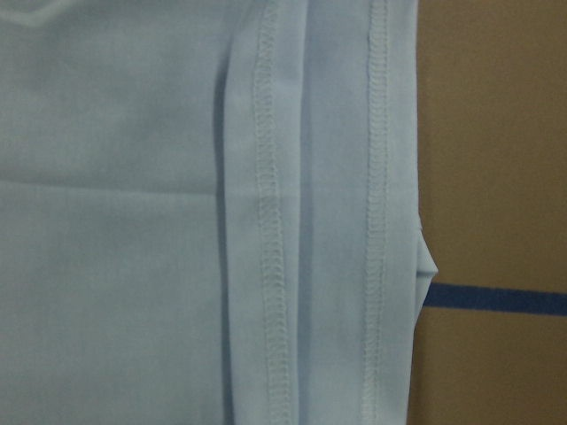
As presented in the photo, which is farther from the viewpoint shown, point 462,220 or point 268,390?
point 462,220

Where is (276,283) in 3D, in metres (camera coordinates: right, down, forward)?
(-0.003, 0.027, 0.153)

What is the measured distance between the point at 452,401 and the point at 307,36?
0.519 feet

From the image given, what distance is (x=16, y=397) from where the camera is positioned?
0.14 metres

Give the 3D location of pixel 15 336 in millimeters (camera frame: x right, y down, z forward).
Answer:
(-91, 42, 138)

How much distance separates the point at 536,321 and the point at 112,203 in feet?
0.59

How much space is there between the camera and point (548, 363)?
0.17 m

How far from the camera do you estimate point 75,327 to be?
0.14 meters

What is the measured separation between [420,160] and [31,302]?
155 mm

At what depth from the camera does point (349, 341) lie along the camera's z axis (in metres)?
0.16

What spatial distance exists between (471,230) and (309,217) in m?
0.07

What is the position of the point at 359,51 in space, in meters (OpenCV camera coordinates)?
(0.030, -0.065, 0.166)

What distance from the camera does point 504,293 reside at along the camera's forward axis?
0.17 m

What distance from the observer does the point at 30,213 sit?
141mm

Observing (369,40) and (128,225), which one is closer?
(128,225)

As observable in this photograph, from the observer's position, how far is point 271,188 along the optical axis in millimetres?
154

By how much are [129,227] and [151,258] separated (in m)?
0.01

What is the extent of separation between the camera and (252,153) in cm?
15.4

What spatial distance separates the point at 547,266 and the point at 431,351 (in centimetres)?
6.5

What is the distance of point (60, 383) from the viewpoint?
0.14 meters
